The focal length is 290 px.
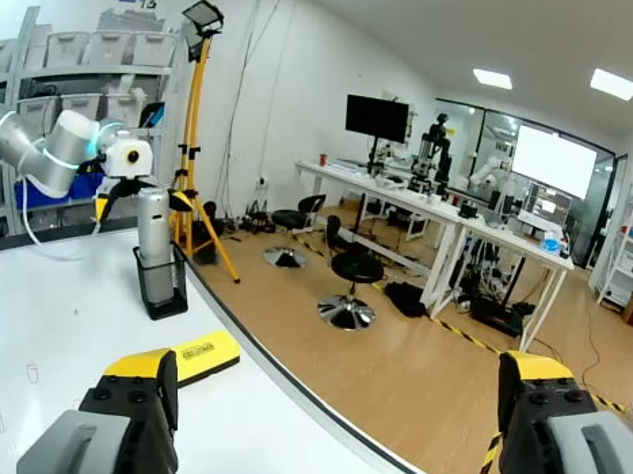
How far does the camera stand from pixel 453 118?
4988 millimetres

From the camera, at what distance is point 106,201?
1.137 feet

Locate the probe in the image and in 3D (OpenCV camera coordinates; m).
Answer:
(156,241), at (-0.242, 0.008, 0.383)

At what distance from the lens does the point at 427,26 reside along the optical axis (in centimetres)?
256.0

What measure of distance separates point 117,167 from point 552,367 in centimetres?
56.3

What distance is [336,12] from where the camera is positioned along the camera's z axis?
2.75 meters

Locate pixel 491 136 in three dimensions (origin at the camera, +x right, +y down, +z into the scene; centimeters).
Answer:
(338.5, -198.3, 457.6)

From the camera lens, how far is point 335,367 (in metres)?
1.35

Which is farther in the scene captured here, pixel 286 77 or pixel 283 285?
pixel 286 77

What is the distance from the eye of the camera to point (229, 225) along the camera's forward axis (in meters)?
2.67

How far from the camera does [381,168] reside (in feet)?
9.54

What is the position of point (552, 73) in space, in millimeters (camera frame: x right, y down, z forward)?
(2988, -2120, 2264)

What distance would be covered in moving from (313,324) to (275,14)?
291.4cm

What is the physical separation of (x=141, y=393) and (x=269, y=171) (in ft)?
10.20

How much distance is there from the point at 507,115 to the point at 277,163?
14.628 ft

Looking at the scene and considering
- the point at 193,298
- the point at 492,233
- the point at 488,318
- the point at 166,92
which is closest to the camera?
the point at 193,298

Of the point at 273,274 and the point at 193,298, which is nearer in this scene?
the point at 193,298

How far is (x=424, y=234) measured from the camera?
143.05 inches
